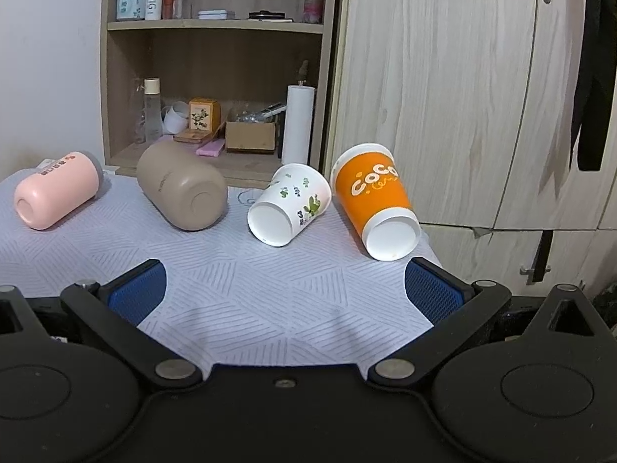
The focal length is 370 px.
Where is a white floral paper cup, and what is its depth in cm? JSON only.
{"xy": [290, 204], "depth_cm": 37.3}
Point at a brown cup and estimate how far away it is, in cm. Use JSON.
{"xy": [183, 188], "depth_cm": 37.0}
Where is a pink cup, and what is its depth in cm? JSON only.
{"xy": [57, 190], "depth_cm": 36.0}
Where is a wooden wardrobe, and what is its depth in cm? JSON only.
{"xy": [488, 82], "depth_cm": 62.3}
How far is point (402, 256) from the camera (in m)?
0.375
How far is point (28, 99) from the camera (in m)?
1.152
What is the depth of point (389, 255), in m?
0.373
